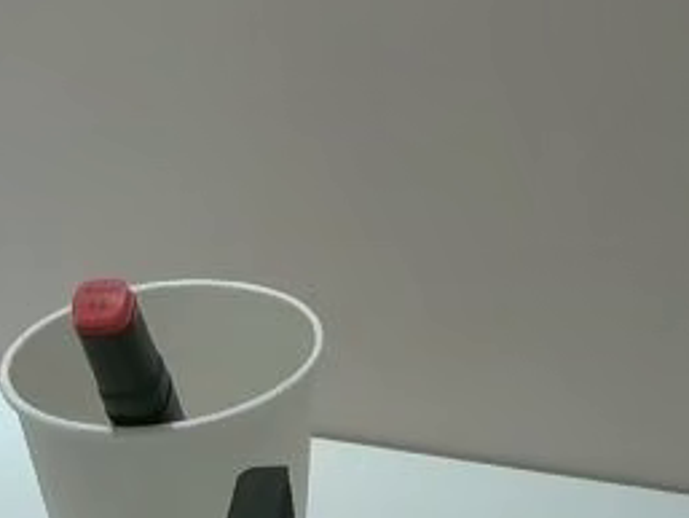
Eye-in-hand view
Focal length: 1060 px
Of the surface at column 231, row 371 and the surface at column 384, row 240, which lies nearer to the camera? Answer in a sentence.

Between the surface at column 384, row 240 and the surface at column 231, row 371, the nearer to the camera turns out to be the surface at column 231, row 371.

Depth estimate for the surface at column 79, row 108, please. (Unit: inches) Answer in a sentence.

Along the camera's viewing axis, the surface at column 79, row 108 is 18.1 inches out.

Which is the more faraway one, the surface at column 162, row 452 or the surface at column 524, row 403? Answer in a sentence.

Measured from the camera, the farther of the surface at column 162, row 452 and the surface at column 524, row 403 is the surface at column 524, row 403.

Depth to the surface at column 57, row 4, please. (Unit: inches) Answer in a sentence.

The camera sees the surface at column 57, row 4 at a depth of 17.3 inches.

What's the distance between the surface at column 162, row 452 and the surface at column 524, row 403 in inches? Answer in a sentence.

Measured point to point, the surface at column 162, row 452 and the surface at column 524, row 403 are 8.3 inches apart.

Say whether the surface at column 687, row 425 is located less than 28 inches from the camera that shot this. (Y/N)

Y

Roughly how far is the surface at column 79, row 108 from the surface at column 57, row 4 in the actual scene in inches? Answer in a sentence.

The estimated distance from the surface at column 57, row 4 to the surface at column 79, row 108 is 1.8 inches.

